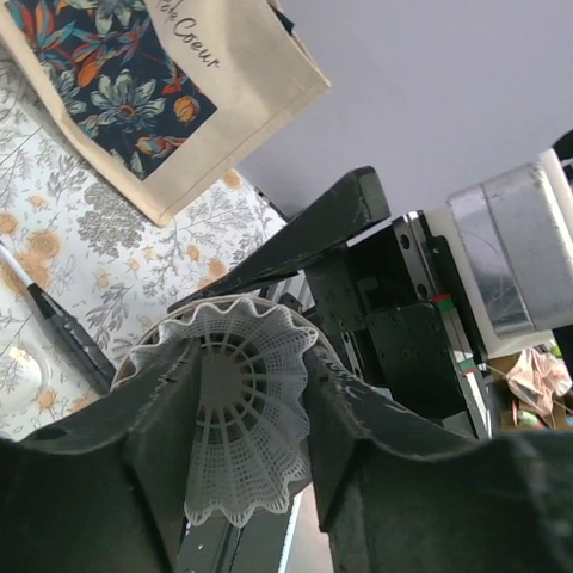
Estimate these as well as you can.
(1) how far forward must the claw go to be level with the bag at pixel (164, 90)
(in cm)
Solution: 38.4 cm
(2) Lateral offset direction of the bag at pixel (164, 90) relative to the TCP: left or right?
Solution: Left
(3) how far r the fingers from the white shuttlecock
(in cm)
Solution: 2.5 cm
